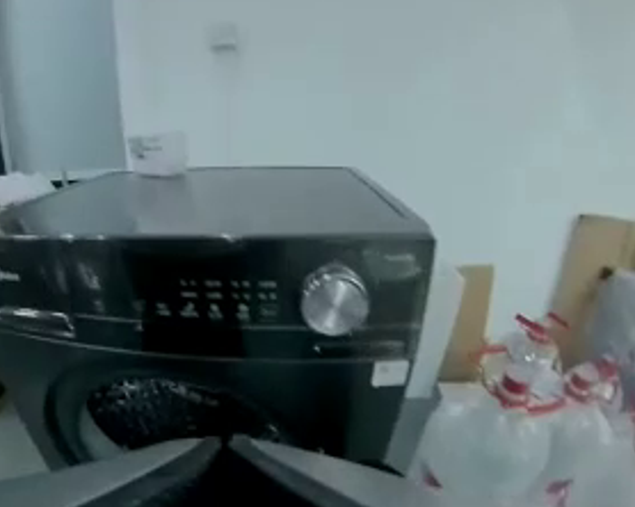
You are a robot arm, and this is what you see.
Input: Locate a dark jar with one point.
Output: I don't see any dark jar in this image.
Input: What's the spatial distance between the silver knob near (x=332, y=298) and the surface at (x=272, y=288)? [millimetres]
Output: Just about 59 mm.
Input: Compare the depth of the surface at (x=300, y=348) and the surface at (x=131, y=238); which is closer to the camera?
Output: The surface at (x=131, y=238) is nearer.
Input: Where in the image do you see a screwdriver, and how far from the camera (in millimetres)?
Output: I don't see any screwdriver in this image.
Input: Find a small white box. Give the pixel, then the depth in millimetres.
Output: (x=156, y=151), 641 mm
